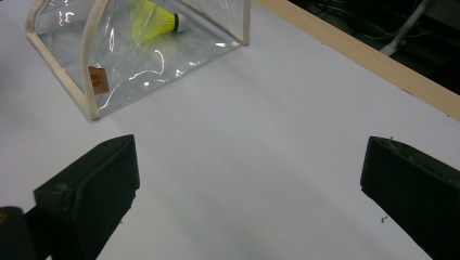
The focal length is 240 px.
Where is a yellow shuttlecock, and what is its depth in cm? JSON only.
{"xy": [155, 22], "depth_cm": 35.1}
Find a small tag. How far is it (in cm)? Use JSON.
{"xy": [100, 81], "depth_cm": 26.6}
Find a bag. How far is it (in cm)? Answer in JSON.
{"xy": [117, 46], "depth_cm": 35.0}
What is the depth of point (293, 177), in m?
0.249
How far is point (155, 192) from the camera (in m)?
0.230
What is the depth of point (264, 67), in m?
0.344
